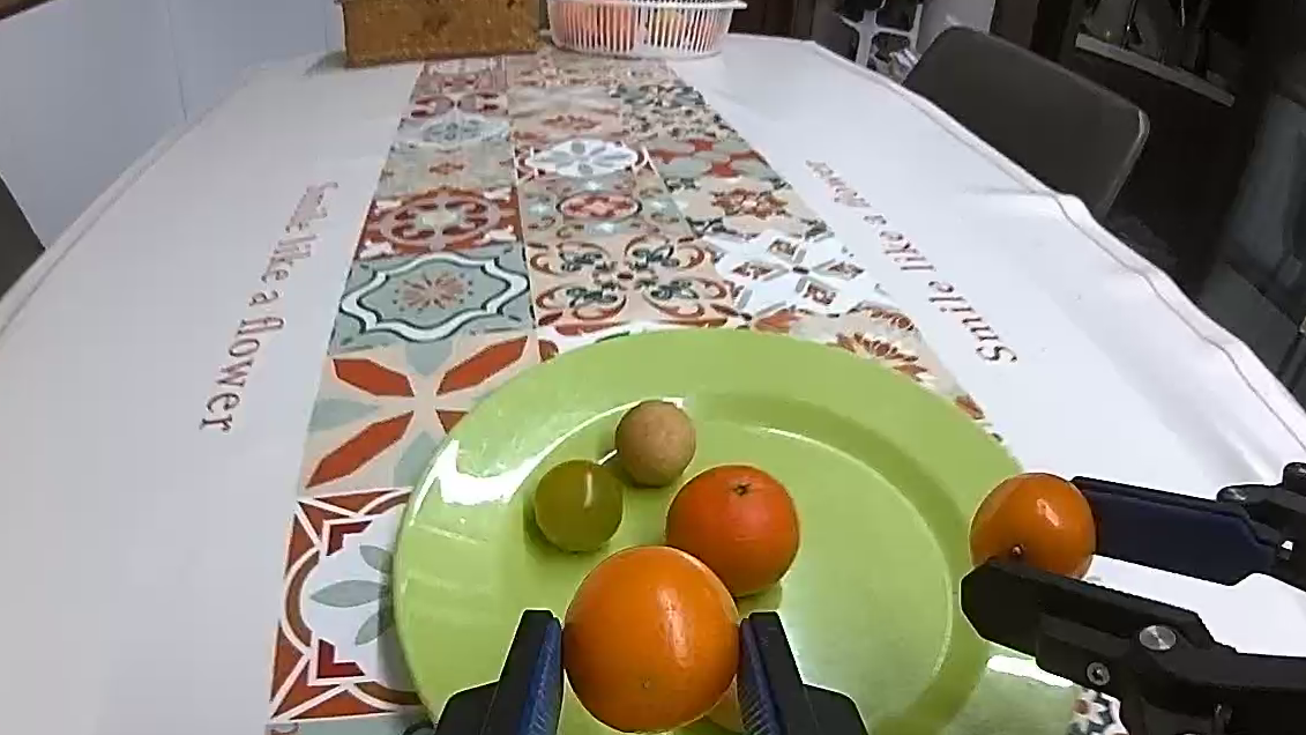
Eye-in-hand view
If the screen darkens row by row starting at the top, which of the green fruit at (576, 497) or the large orange at (654, 628) goes dark first?
the green fruit
From the camera's view, is it untrue that the green fruit at (576, 497) is not to the left of the tangerine at (1038, 524)?
yes
For someone facing the camera, would it be right to tell them the green fruit at (576, 497) is on their right compared to the tangerine at (1038, 524)?
yes
If you crop this photo from the top edge downward, is the large orange at (654, 628) the last of the two to be cut away, compared with the green fruit at (576, 497)?
yes
